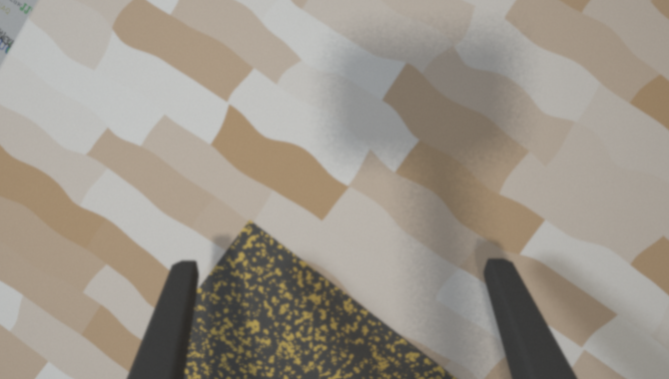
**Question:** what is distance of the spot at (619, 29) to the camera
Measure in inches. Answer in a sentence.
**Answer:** The camera is separated from the spot at (619, 29) by 6.4 in.

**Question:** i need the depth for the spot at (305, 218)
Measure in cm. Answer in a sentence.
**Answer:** The spot at (305, 218) is at a depth of 17.3 cm.

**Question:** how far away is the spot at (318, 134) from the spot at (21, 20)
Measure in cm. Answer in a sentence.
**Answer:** The actual distance between the spot at (21, 20) and the spot at (318, 134) is close to 78.7 cm.

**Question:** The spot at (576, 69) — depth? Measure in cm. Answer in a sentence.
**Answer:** In camera coordinates, the spot at (576, 69) has a depth of 16.4 cm.

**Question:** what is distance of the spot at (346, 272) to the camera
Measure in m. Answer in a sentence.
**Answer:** In camera coordinates, the spot at (346, 272) has a depth of 0.174 m.

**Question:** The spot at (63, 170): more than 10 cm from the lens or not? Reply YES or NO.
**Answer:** YES

